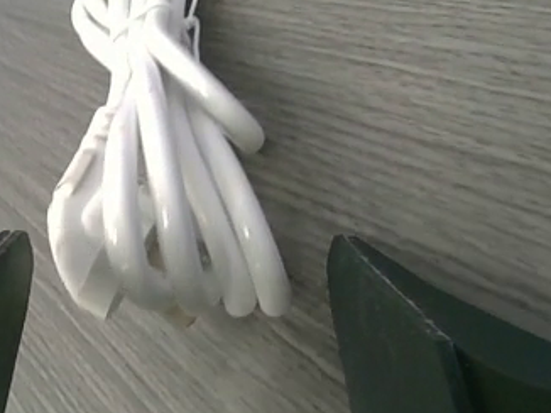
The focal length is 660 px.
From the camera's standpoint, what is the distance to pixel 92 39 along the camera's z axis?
0.221m

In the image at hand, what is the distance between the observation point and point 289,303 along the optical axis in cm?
14.7

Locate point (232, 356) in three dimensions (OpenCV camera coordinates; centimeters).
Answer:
(-1.1, 3.7, 16.8)

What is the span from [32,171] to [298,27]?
0.433 feet

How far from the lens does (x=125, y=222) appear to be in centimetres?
13.1

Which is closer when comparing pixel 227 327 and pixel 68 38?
pixel 227 327

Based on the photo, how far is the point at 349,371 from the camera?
13.5 cm

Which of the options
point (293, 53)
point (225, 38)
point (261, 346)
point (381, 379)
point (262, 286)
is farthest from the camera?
point (225, 38)

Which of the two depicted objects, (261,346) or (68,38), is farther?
(68,38)

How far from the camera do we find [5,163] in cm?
27.8

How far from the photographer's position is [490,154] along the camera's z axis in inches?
5.63

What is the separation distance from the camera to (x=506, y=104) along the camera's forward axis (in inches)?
5.68

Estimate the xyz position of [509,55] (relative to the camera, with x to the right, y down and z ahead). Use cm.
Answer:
(5.0, -3.3, 14.7)

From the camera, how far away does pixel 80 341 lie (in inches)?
8.20

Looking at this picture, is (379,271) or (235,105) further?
(235,105)

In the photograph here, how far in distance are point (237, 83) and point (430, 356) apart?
0.408 ft

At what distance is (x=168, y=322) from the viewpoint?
0.612ft

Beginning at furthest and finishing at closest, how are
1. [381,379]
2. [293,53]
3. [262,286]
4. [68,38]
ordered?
[68,38]
[293,53]
[262,286]
[381,379]

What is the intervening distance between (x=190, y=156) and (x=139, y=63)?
29 mm

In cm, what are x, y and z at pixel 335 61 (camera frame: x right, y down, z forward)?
(1.6, -3.8, 17.7)

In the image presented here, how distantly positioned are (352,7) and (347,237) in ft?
0.227

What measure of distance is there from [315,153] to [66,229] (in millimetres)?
65
